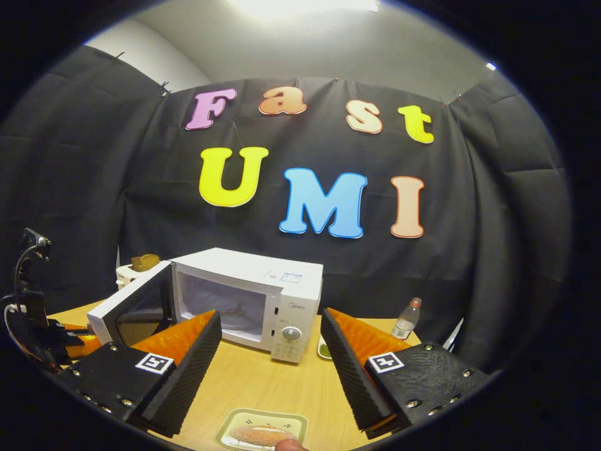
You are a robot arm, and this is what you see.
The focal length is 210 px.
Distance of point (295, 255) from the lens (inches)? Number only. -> 32.9
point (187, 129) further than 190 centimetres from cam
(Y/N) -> N
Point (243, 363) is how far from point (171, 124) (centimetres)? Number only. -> 140.9
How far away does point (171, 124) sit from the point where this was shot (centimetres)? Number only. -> 92.4
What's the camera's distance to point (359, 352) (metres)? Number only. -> 0.085
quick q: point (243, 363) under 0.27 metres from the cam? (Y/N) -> N
